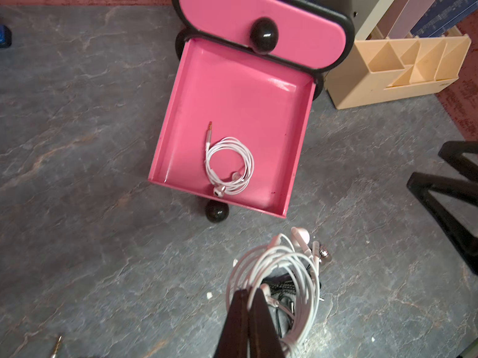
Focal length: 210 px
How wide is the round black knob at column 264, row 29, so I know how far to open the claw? 1.1 inches
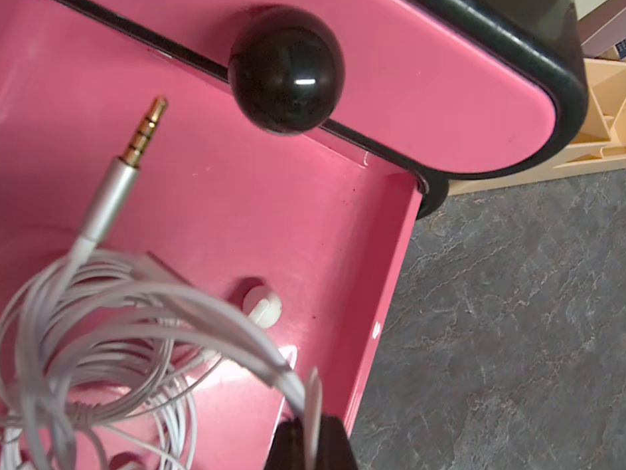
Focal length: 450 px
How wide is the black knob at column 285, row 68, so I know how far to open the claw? 1.1 inches
